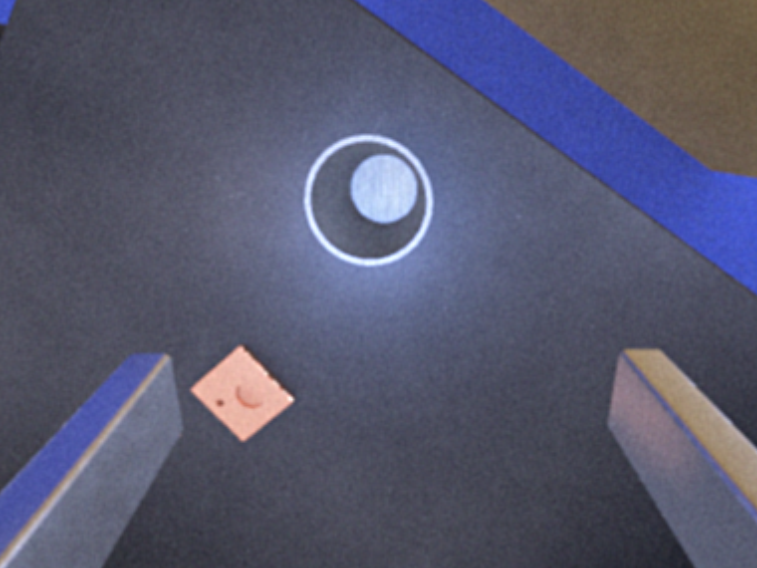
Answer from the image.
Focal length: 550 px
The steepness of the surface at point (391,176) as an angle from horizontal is 0 degrees.
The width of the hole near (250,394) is 2.6 cm.
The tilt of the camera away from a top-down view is 18 degrees.
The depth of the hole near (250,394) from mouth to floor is 0.5 cm.
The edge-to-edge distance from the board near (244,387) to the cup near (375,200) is 15.1 cm.
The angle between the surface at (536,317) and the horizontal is 0 degrees.
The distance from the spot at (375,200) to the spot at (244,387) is 20.5 cm.
